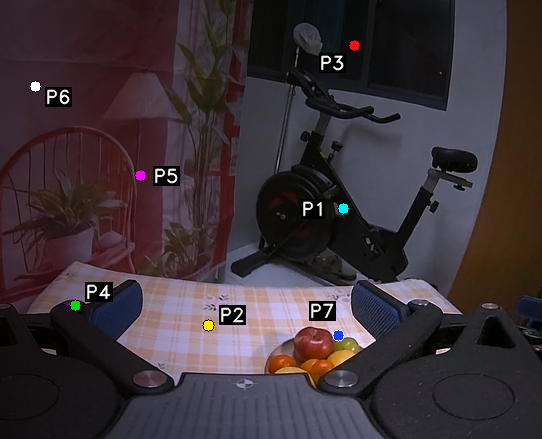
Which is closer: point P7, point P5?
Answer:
point P7
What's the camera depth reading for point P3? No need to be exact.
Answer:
166 cm
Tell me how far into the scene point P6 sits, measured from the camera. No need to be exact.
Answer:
46 cm
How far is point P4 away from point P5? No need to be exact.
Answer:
79 cm
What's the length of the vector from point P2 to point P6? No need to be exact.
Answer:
57 cm
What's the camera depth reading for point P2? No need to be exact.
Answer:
56 cm
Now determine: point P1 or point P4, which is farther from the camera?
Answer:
point P1
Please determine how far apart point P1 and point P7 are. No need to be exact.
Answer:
97 cm
